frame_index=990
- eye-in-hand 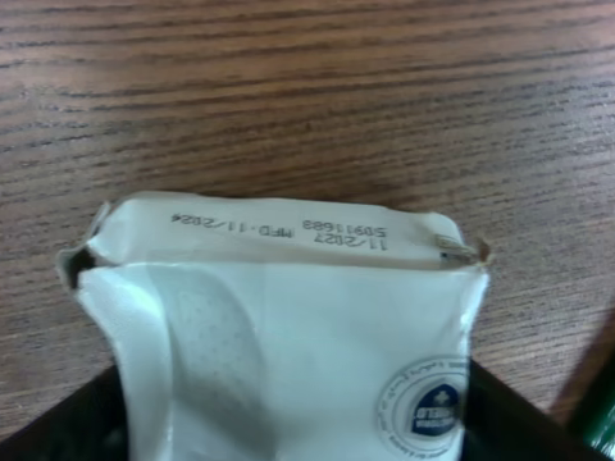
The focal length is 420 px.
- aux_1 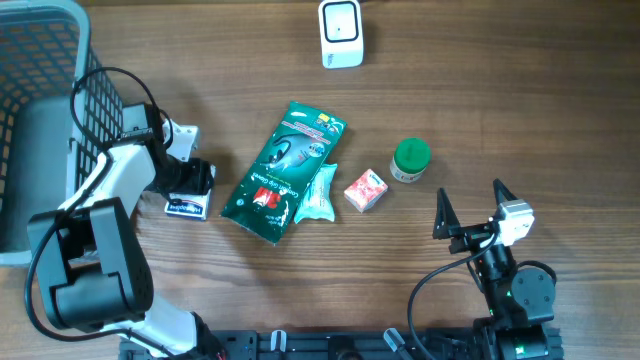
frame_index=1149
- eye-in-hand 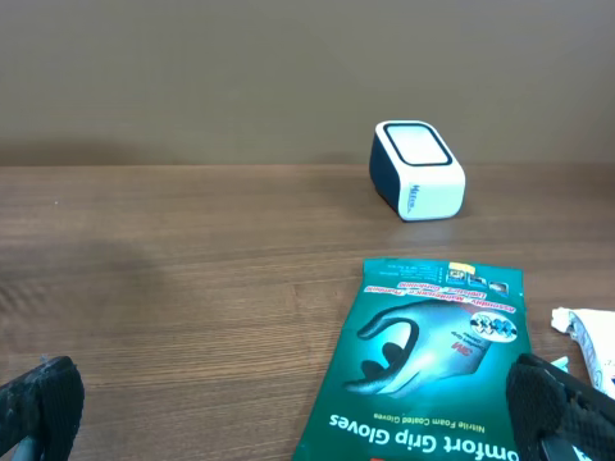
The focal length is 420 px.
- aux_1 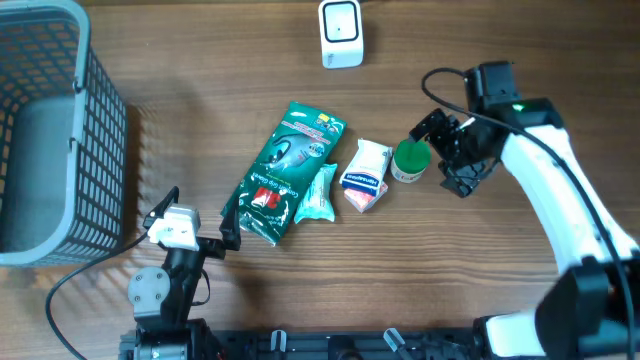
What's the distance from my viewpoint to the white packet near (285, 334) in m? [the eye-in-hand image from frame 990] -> 0.066
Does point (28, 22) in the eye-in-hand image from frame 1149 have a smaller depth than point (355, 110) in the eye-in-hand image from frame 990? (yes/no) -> no
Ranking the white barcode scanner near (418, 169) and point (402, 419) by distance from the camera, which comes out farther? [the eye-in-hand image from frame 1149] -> white barcode scanner near (418, 169)
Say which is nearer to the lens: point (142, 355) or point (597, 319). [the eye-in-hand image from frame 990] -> point (142, 355)
